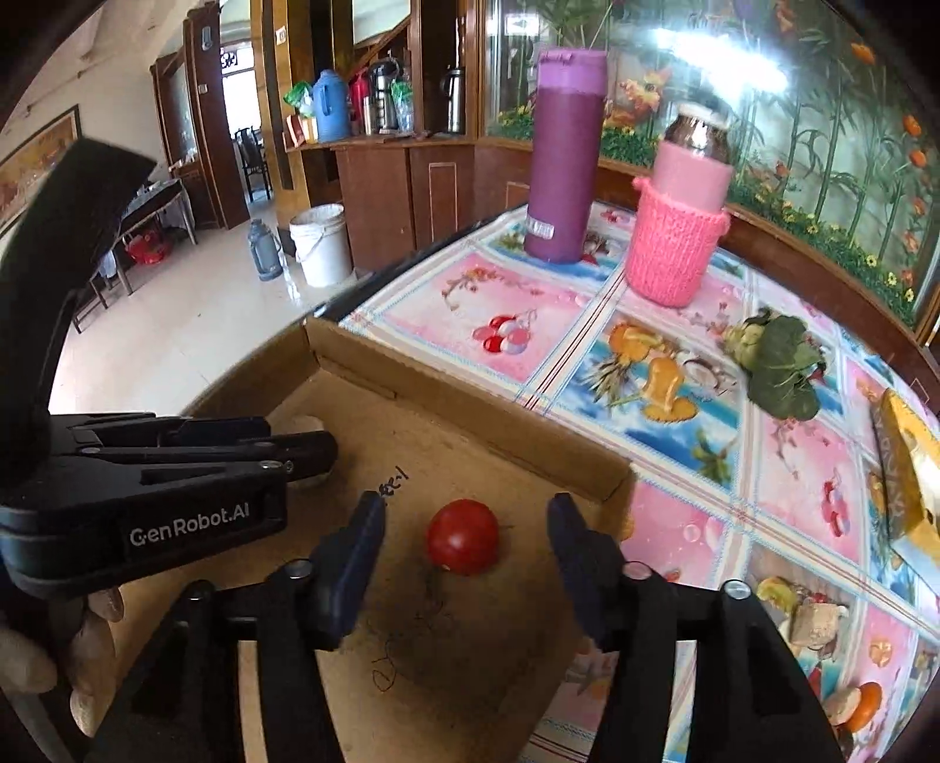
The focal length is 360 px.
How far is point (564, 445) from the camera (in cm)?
15.2
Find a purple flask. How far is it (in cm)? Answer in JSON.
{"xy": [573, 128], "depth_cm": 22.7}
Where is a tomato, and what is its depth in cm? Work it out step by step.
Pixel: (465, 528)
Opposite edges: (426, 537), (498, 537)
Apparent span = 498 - 426 = 72 px
Physical span: about 2.8 cm
Depth = focal length * physical span / apparent span = 360 * 2.8 / 72 = 14.0 cm
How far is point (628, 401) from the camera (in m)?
0.211
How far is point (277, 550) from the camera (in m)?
0.145
